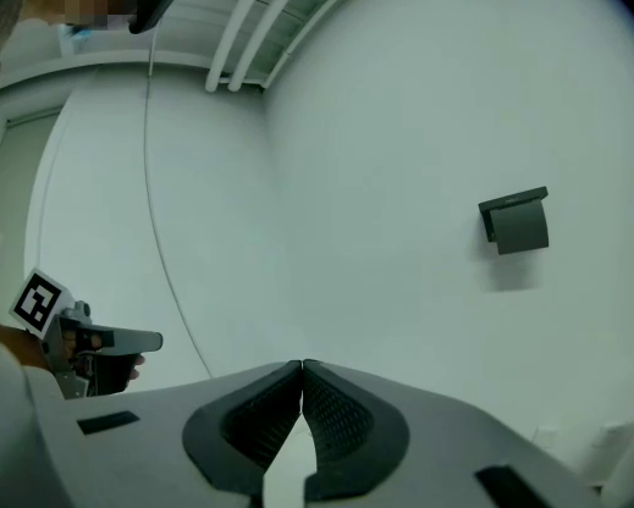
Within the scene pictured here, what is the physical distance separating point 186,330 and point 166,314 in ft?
0.42

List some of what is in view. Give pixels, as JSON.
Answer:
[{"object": "black wall fitting", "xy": [517, 221]}]

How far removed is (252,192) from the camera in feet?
3.85

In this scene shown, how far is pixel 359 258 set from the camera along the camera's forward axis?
31.98 inches

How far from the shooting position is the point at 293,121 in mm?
1089

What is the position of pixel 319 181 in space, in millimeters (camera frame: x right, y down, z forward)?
(16, -392, 965)

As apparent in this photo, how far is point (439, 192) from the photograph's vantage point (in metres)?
0.54

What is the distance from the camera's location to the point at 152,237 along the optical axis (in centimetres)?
74.5

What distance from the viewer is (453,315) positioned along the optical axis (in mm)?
522

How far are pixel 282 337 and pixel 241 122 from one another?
1.65 m

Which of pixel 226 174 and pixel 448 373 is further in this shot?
pixel 226 174

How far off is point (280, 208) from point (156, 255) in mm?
837

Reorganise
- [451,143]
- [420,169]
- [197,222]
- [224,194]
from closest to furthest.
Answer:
1. [451,143]
2. [420,169]
3. [197,222]
4. [224,194]

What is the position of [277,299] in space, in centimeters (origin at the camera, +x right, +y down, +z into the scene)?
(-24.5, 28.9, 112.0)

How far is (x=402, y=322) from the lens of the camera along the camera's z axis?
669mm

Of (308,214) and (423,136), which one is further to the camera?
(308,214)

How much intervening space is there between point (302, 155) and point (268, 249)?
0.62 metres

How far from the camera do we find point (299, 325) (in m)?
1.18
